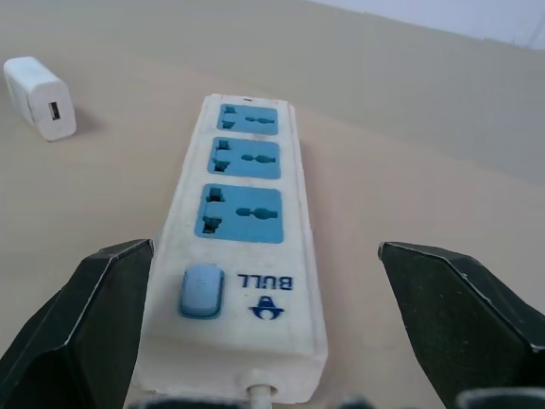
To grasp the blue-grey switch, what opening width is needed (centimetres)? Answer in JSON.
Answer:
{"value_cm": 1.2}
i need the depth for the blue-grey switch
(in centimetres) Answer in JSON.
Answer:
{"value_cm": 11.2}
